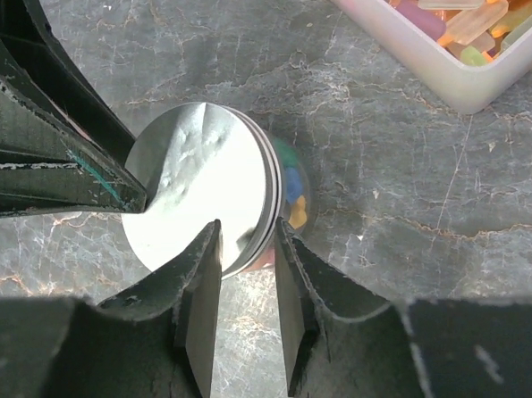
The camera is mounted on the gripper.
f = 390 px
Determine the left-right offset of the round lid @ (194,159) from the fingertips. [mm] left: 24
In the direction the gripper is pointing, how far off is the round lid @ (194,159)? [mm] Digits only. 37
